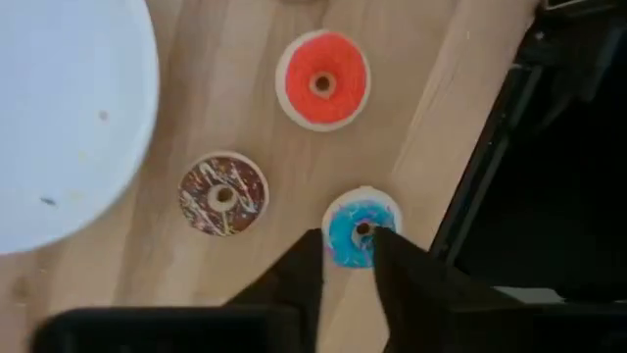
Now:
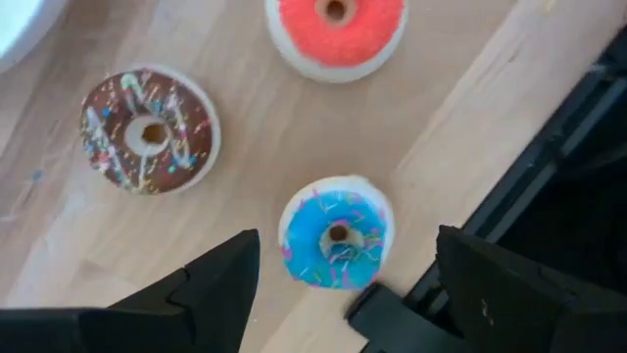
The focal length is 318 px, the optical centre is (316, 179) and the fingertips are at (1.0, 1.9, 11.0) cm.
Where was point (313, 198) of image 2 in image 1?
[340, 210]
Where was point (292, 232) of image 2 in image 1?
[332, 236]
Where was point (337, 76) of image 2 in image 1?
[336, 126]
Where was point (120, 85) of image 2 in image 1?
[201, 172]
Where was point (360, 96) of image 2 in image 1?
[353, 132]
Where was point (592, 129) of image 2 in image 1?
[525, 108]
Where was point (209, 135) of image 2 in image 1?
[261, 187]
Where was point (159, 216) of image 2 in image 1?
[238, 246]
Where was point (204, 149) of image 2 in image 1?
[260, 197]
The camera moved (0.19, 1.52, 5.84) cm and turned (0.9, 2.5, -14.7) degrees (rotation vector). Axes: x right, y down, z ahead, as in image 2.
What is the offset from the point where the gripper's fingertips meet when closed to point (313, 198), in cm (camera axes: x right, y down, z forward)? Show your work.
Match in image 1: (340, 210)
Lens distortion: small
With the camera's turn undone = (340, 210) rotated by (-0.9, -2.5, 14.7) degrees = (317, 218)
Shift in y = 218 - 198 = 20 px
Pixels from centre = 218 - 179 = 39 px
Depth = (focal length · move down - pixels from centre · move ahead) / shift = (318 · 1.52 - 39 · 5.84) / 20 = (483.36 - 227.76) / 20 = 255.6 / 20 = 12.8 cm
Right of the camera = (x - centre x) · depth / focal length = (313 - 316) · 12.8 / 318 = -0.1 cm
Down from the camera = (y - centre y) · depth / focal length = (198 - 179) · 12.8 / 318 = 0.8 cm
From the fingertips = (right, down, depth) - fingertips = (-0.1, 0.8, 12.8) - (1.0, 1.9, 11.0) = (-1.1, -1.1, 1.8) cm
Would closing now pinch that exact spot? no
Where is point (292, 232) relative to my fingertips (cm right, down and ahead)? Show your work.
Match in image 1: (332, 236)
Lens distortion: small
With the camera's turn undone = (332, 236) rotated by (-0.9, -2.5, 14.7) degrees = (303, 242)
Shift in x = 303 - 292 = 11 px
Pixels from centre = 303 - 316 = -13 px
Depth = (focal length · move right - pixels from centre · move ahead) / shift = (318 · 0.19 - (-13) · 5.84) / 11 = (60.42 - (-75.92)) / 11 = 136.34 / 11 = 12.4 cm
Right of the camera = (x - centre x) · depth / focal length = (292 - 316) · 12.4 / 318 = -0.9 cm
Down from the camera = (y - centre y) · depth / focal length = (232 - 179) · 12.4 / 318 = 2.1 cm
From the fingertips = (right, down, depth) - fingertips = (-0.9, 2.1, 12.4) - (1.0, 1.9, 11.0) = (-1.9, 0.2, 1.4) cm
Would closing now pinch that exact spot? maybe
